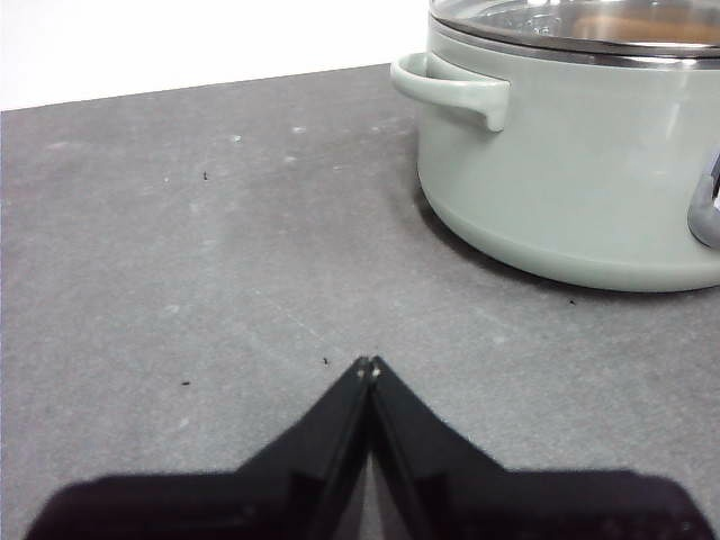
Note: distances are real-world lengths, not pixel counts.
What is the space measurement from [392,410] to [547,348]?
7.65 inches

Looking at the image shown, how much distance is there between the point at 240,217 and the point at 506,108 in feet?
0.743

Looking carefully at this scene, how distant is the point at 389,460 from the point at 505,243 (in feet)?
0.712

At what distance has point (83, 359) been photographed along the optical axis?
0.283m

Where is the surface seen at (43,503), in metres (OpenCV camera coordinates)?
(-0.138, 0.099, 0.216)

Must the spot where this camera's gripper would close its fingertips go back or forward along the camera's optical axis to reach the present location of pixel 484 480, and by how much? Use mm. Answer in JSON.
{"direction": "back", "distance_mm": 77}

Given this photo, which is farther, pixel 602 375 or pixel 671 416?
pixel 602 375

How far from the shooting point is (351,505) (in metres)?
0.104

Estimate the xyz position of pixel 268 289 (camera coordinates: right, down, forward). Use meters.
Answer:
(-0.063, 0.012, 0.324)

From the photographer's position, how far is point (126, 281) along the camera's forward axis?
1.107ft

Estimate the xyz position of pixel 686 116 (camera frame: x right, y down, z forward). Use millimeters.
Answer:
(135, -65, 217)

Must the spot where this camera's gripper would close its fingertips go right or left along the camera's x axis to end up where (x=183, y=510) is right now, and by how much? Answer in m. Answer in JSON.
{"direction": "left", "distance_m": 0.019}

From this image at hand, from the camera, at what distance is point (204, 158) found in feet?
1.604

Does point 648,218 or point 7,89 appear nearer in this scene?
point 648,218

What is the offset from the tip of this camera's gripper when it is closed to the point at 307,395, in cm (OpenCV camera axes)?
(-3.0, 3.5, 12.2)

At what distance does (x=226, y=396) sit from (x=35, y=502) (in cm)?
8.8

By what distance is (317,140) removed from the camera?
0.509 m

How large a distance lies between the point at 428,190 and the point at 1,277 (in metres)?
0.294

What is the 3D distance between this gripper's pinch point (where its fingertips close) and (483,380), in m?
0.139

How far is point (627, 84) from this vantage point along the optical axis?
217 millimetres

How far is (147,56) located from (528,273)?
574mm

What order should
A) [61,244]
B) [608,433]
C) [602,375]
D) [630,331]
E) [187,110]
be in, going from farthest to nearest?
[187,110], [61,244], [630,331], [602,375], [608,433]

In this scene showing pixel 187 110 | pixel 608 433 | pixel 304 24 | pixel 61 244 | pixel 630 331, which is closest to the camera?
pixel 608 433

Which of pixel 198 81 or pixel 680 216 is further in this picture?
pixel 198 81

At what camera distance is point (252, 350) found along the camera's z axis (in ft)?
0.926

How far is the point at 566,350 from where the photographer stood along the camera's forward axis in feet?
0.884

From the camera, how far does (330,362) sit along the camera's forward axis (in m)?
0.272
